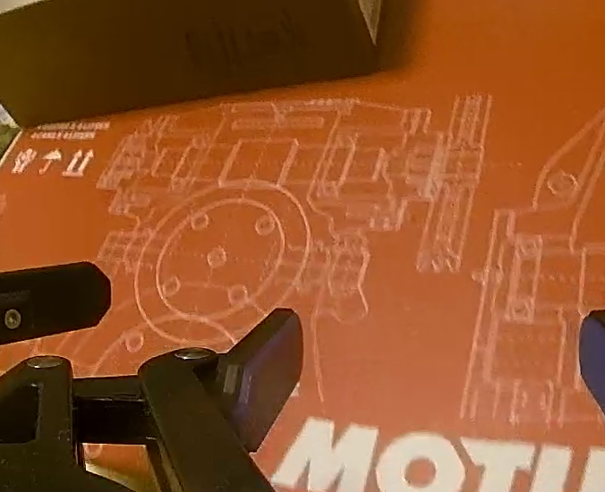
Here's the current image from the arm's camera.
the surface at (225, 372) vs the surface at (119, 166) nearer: The surface at (225, 372)
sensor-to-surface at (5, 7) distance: 21.7 inches
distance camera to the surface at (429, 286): 13.3 inches
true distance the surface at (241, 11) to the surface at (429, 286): 8.6 inches
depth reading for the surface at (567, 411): 10.8 inches
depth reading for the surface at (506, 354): 11.8 inches
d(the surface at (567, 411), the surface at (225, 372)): 8.5 inches
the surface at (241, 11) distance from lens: 16.5 inches
